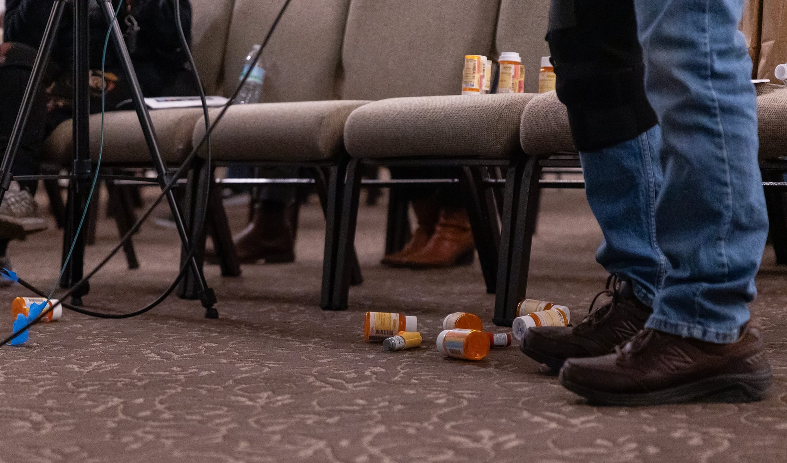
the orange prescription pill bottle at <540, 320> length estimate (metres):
0.11
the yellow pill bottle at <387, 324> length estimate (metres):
0.10
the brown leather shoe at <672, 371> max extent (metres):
0.31
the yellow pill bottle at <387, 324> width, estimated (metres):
0.05
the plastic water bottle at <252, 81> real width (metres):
0.07
